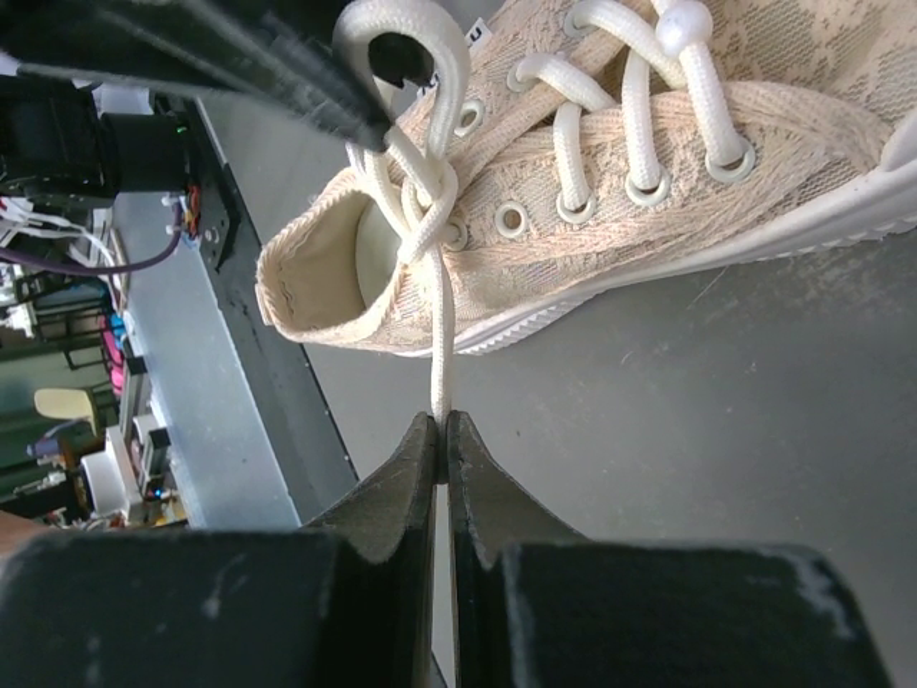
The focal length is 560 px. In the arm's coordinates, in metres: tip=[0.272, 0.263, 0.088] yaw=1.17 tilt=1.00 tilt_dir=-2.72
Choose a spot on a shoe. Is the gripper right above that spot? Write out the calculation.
Shoe: at (760, 136)
Going straight down, the gripper lands at: (610, 368)
Offset right in the picture ≈ 0.062 m
Offset up in the picture ≈ 0.070 m
Picture right, in the arm's axes = (cos(yaw), sin(yaw)) = (cos(1.17), sin(1.17)) = (0.390, 0.921)
Picture up, in the arm's axes = (-sin(yaw), cos(yaw)) = (-0.921, 0.390)
Move = offset right × picture right + offset up × picture up = 0.062 × (0.390, 0.921) + 0.070 × (-0.921, 0.390) = (-0.040, 0.084) m
New position = tip + move = (0.272, 0.263) + (-0.040, 0.084) = (0.232, 0.347) m
Length of the move = √((-0.040)² + 0.084²) = 0.093 m
Lined up (within 0.02 m)? 0.093 ≥ 0.02, so no
